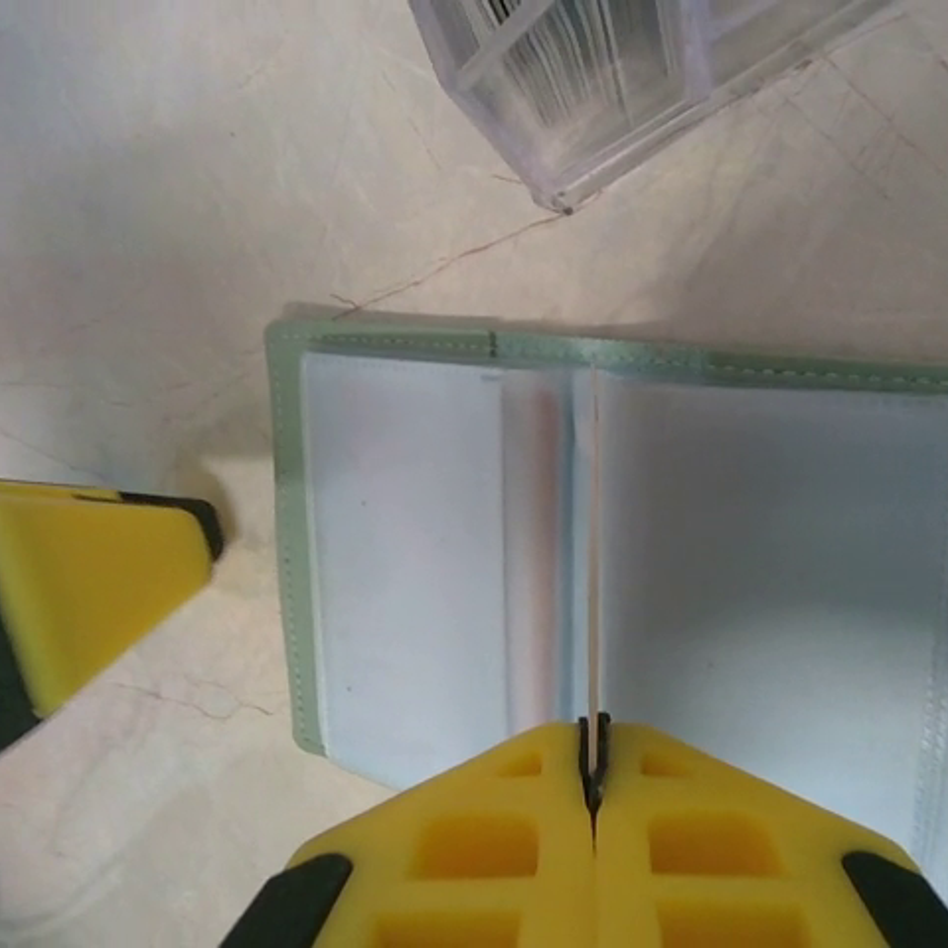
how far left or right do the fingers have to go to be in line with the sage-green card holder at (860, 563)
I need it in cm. Should be 4.1 centimeters to the right.
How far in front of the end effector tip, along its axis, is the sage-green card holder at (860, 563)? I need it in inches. Something like 1.3 inches.
